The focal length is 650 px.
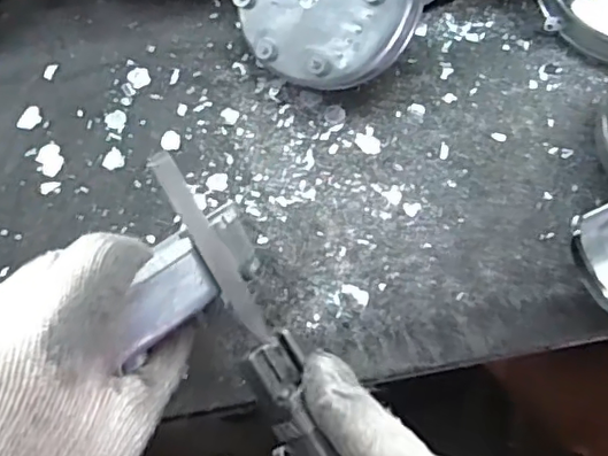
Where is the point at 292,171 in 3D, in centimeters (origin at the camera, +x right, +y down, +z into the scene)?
(-0.7, -4.4, 47.9)

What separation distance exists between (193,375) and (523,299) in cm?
22.4

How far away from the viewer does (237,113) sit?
49.4 cm

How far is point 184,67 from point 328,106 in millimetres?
119

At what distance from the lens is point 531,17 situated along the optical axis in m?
0.494

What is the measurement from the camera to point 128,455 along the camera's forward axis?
0.270m

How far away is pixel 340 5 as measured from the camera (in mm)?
438

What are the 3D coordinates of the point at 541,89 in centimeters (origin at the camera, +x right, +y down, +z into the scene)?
(18.8, -11.0, 48.1)

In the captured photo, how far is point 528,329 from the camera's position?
44.2 centimetres

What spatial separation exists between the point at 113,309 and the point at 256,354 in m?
0.061

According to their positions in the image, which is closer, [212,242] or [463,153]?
[212,242]

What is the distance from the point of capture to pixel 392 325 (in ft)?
1.472

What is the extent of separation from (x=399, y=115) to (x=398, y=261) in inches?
4.41

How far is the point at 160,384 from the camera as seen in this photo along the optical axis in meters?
0.286

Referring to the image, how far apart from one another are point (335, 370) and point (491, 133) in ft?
0.887

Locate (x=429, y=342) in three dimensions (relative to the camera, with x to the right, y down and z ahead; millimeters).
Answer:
(86, 73, 445)

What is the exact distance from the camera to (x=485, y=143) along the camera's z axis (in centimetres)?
47.5

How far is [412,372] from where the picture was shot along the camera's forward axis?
443 millimetres

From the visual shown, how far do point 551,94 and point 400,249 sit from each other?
0.566ft
